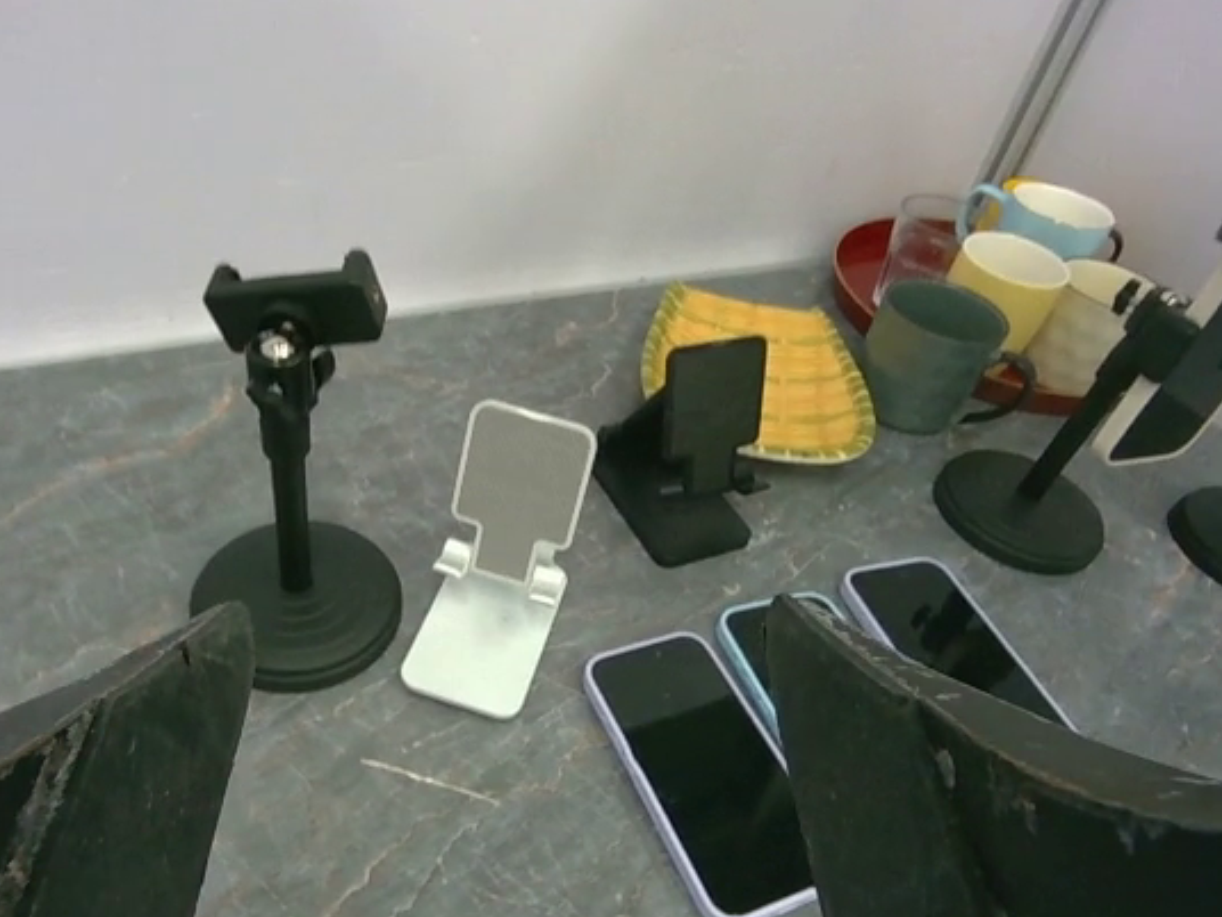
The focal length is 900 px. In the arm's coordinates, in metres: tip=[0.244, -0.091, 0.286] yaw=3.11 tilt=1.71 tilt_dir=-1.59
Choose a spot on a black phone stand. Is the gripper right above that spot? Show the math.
Black phone stand: pixel (315, 585)
Going straight down, the gripper lands: below the image
Offset right in the image ~ -0.082 m
Offset up in the image ~ 0.231 m
Image right, in the arm's axes = (cos(yaw), sin(yaw)) = (cos(3.11), sin(3.11)) = (-1.000, 0.032)
Image up, in the arm's axes = (-sin(yaw), cos(yaw)) = (-0.032, -1.000)
Move = offset right * image right + offset up * image up = -0.082 * (-1.000, 0.032) + 0.231 * (-0.032, -1.000) = (0.075, -0.234) m
New position = tip + move = (0.244, -0.091) + (0.075, -0.234) = (0.319, -0.325) m
Distance to move = sqrt(0.075**2 + (-0.234)**2) = 0.246 m
Lined up (within 0.02 m)? 0.246 >= 0.02, so no
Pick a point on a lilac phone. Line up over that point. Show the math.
Lilac phone: pixel (705, 767)
Going straight down, the gripper lands: below the image
Offset right in the image ~ 0.121 m
Offset up in the image ~ 0.139 m
Image right, in the arm's axes = (cos(yaw), sin(yaw)) = (cos(3.11), sin(3.11)) = (-1.000, 0.032)
Image up, in the arm's axes = (-sin(yaw), cos(yaw)) = (-0.032, -1.000)
Move = offset right * image right + offset up * image up = 0.121 * (-1.000, 0.032) + 0.139 * (-0.032, -1.000) = (-0.125, -0.135) m
New position = tip + move = (0.244, -0.091) + (-0.125, -0.135) = (0.119, -0.226) m
Distance to move = sqrt((-0.125)**2 + (-0.135)**2) = 0.184 m
Lined up already (within 0.02 m)? 0.184 >= 0.02, so no
